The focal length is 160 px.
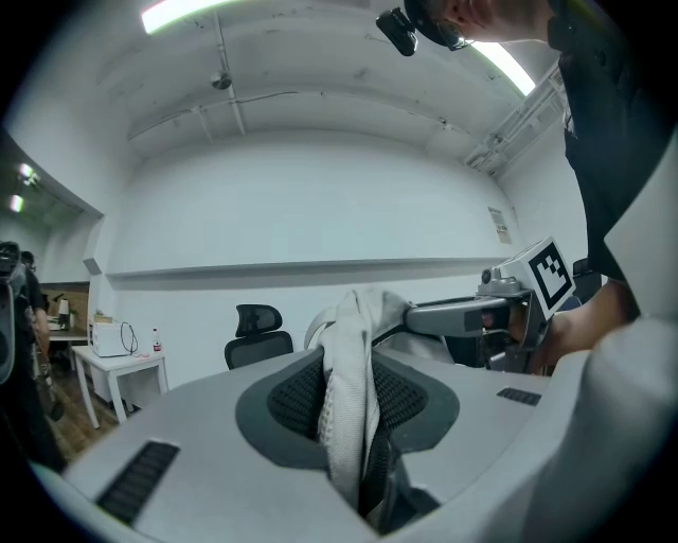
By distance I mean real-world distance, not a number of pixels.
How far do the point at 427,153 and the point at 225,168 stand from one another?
2644 mm

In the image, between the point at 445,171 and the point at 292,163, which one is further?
the point at 445,171

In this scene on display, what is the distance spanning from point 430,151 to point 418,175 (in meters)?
0.833

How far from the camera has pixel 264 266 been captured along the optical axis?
1182mm

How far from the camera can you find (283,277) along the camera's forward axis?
125.4 cm

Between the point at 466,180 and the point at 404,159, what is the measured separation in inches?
46.37

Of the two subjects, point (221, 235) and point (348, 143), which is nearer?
point (221, 235)

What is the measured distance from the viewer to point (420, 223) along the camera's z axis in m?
1.458

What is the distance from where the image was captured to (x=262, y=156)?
1371mm

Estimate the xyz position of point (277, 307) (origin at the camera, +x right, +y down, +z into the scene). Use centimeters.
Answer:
(-48.7, 28.3, 118.5)

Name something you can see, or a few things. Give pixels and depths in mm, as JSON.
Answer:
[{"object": "chair", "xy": [260, 337], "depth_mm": 853}]

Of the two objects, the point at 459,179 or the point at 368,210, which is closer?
the point at 368,210

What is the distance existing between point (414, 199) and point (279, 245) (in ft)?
4.702

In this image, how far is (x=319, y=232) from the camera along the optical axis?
4.083 feet

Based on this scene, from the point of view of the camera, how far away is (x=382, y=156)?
1650 mm

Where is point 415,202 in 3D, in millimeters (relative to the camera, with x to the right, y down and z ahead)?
(811, -732, 1529)

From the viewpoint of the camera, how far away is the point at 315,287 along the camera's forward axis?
1269 millimetres

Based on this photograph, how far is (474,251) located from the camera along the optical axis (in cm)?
151.6
